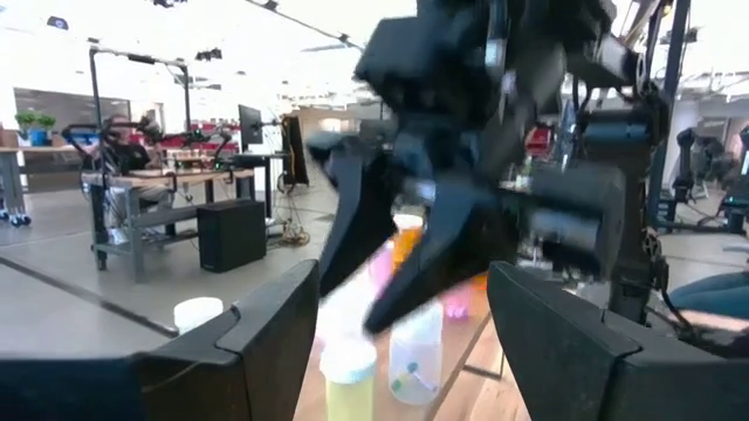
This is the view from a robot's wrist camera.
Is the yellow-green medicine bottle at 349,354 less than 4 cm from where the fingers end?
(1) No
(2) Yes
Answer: 1
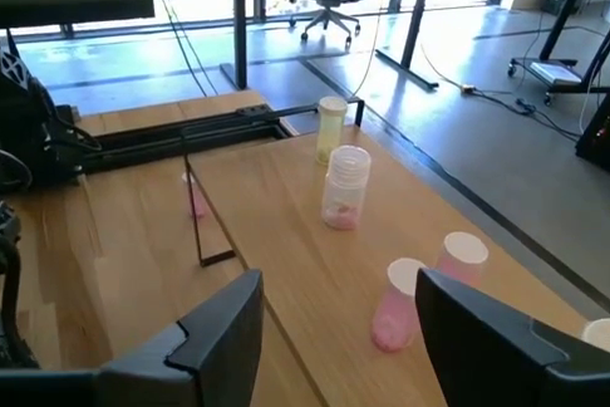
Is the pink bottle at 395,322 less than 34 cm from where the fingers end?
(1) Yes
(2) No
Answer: 1
